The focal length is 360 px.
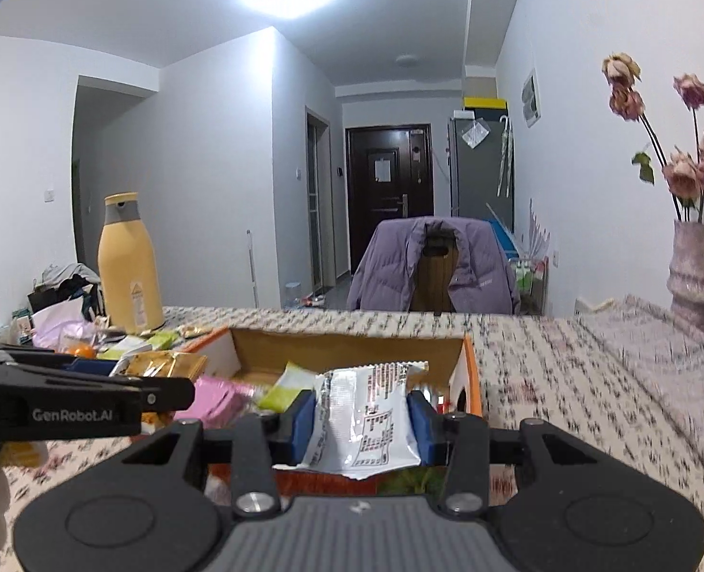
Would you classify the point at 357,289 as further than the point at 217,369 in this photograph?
Yes

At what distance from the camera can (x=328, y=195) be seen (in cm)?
415.7

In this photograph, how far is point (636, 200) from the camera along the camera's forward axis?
2.712ft

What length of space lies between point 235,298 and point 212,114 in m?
1.69

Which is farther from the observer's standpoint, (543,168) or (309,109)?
(309,109)

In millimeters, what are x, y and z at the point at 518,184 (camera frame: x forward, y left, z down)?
(2564, -1328, -839)

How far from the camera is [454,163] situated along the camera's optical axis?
2.86 metres

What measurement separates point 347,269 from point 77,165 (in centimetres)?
394.6

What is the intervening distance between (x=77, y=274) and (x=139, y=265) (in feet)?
6.72

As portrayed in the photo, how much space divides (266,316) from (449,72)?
4.14 m

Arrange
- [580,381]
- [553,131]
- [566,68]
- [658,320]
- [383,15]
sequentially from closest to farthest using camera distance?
[580,381] < [658,320] < [566,68] < [553,131] < [383,15]

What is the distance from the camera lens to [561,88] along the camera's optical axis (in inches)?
53.12

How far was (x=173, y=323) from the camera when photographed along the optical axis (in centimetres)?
73.9

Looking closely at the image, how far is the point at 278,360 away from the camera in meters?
0.47

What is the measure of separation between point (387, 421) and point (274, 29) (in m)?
3.43

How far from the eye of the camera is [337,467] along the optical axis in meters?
0.11

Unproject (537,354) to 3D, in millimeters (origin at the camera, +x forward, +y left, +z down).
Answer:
(497, -291, 103)

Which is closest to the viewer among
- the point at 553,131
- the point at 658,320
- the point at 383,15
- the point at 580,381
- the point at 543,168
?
the point at 580,381

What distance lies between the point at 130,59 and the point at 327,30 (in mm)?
1912

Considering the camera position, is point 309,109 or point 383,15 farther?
point 309,109

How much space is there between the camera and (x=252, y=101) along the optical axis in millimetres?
2641

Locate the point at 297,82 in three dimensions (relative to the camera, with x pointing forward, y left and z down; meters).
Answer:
(3.105, 0.547, -2.043)

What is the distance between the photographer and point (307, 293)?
356.7 cm
